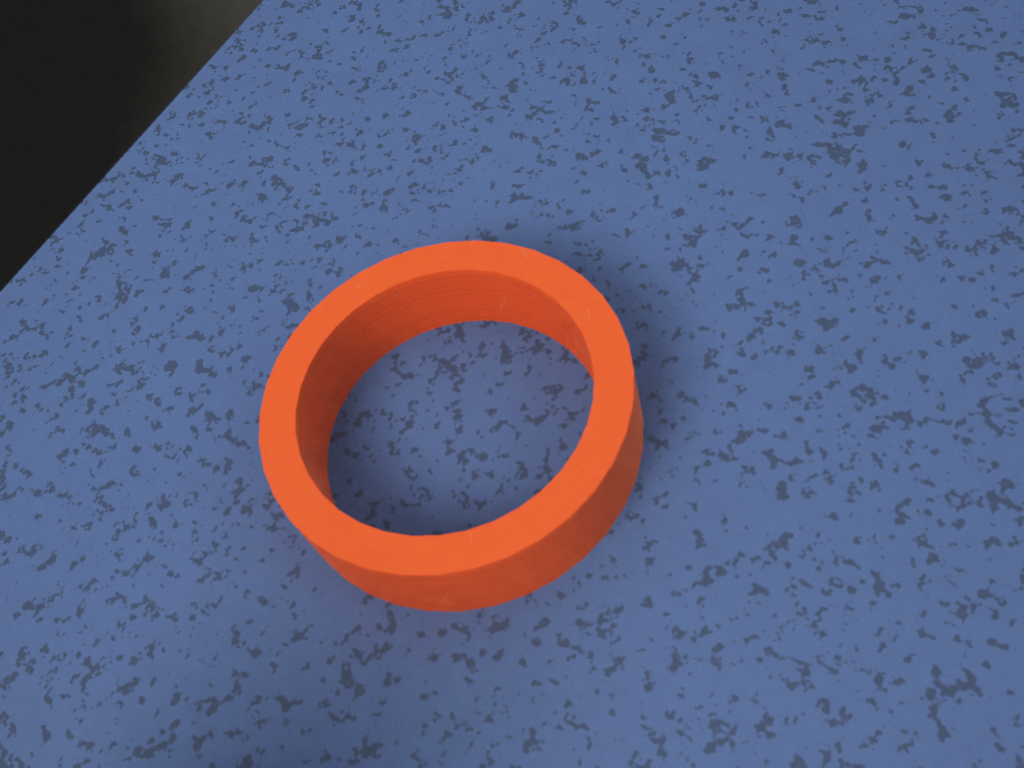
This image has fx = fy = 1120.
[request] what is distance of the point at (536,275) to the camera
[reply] It's 29.0 cm away.
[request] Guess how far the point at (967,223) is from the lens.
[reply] About 30.1 cm from the camera.
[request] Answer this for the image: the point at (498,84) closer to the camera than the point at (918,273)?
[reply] Nope.
